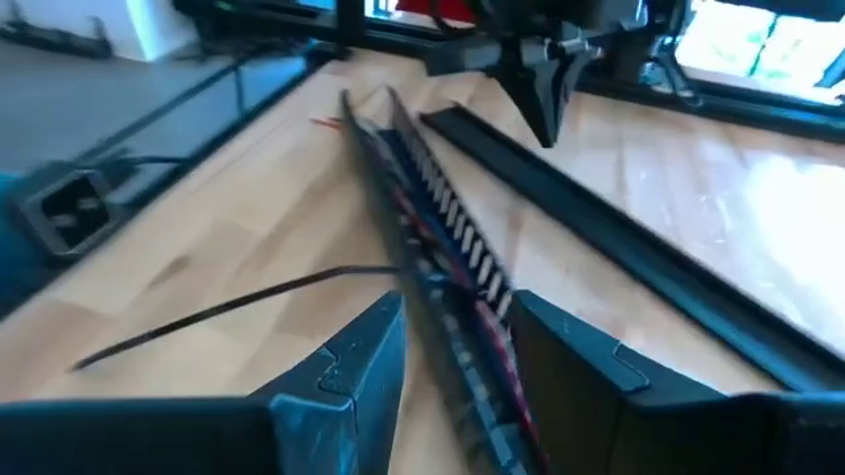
Seen from the wrist camera, the long black strip at (808, 368) is offset from the fingertips by 22.8cm right.
To be aimed dead at the long black strip at (808, 368), I should move in my camera view down.
The forward offset of the long black strip at (808, 368) from the gripper's fingertips along the approach axis is 12.2cm.
